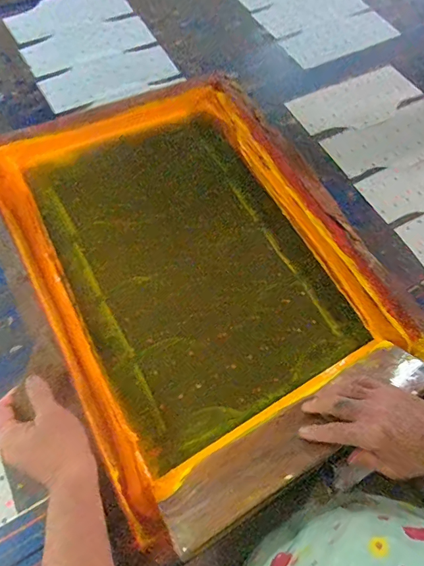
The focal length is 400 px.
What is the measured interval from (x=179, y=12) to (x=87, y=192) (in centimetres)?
67.9

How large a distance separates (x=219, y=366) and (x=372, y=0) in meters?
1.259

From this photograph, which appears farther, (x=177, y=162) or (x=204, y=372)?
(x=177, y=162)

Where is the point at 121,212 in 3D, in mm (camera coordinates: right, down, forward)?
(-157, -120, 716)

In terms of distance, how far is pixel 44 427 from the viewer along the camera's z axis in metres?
0.446

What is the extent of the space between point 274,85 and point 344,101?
0.664ft

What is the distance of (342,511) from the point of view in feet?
1.375

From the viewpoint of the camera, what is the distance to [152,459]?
0.523m

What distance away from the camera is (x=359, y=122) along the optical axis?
853 millimetres

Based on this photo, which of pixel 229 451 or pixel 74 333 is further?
pixel 74 333

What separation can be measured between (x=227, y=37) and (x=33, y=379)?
0.908 m

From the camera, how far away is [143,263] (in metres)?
0.672

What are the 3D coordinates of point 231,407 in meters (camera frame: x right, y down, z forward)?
(0.028, 0.177, 0.557)

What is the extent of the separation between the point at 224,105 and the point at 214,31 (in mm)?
331

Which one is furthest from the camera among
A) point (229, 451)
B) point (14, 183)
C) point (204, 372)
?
point (14, 183)

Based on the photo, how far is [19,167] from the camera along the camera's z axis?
72.3 centimetres

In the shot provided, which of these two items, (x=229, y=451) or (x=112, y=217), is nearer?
(x=229, y=451)

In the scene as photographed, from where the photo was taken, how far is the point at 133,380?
1.875 ft

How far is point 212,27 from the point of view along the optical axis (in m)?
1.042

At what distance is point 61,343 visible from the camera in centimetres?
58.0

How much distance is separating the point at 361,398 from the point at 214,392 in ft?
0.664

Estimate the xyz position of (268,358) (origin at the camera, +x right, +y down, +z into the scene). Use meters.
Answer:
(0.085, 0.115, 0.600)

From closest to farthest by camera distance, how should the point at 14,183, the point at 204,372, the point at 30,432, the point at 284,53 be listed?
the point at 30,432 < the point at 204,372 < the point at 14,183 < the point at 284,53
